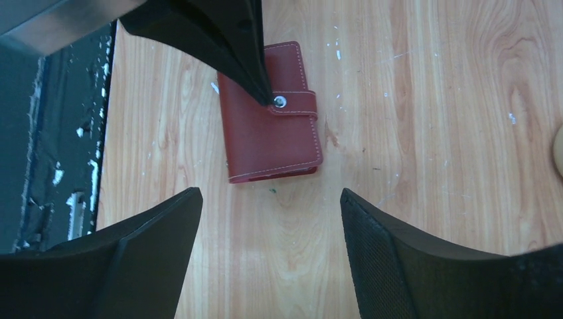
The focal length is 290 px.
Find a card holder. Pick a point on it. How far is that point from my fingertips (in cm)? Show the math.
Where the fingertips would meet: at (267, 195), depth ~ 14.9 cm
Card holder: at (272, 144), depth ~ 21.9 cm
Forward = object depth - fingertip depth = 21.9 - 14.9 = 7.0 cm
Right of the fingertips ~ 0.1 cm
Down from the fingertips ~ -3.0 cm
Straight-line distance = sqrt(forward**2 + right**2 + down**2) = sqrt(7.0**2 + 0.1**2 + (-3.0)**2) = 7.6 cm
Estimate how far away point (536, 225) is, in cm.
22.1
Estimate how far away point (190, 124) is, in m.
0.25
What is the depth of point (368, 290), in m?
0.10
